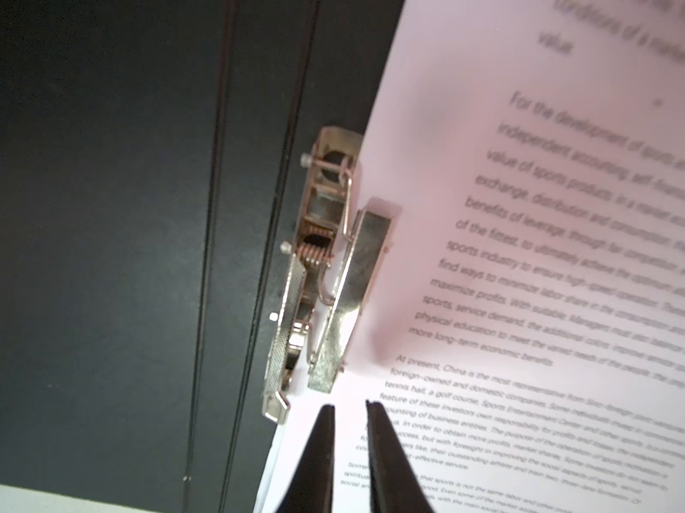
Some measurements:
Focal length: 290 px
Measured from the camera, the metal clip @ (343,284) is 9.6 cm away.
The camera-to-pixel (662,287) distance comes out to 9.5 cm.
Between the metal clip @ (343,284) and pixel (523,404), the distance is 9.2 cm.
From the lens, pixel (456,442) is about 12.9 cm away.
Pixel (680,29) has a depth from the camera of 6.7 cm.
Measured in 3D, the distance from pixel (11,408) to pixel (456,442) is 19.5 cm.
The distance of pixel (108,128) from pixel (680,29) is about 14.6 cm.
